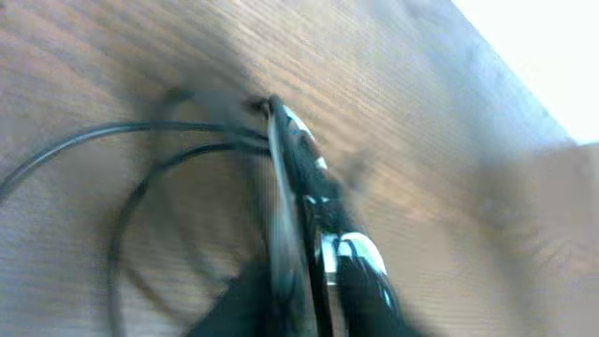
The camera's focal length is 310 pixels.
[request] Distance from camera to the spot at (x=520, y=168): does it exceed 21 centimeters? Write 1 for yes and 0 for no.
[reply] 1
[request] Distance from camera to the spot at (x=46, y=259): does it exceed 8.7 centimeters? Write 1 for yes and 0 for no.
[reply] 1
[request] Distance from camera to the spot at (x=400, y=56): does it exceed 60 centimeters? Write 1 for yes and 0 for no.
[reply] 0
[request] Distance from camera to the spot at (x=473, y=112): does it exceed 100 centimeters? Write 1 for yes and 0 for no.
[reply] 0
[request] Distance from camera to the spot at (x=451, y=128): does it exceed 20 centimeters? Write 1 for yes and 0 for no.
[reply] 1
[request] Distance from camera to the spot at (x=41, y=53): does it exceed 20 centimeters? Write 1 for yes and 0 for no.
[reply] 0
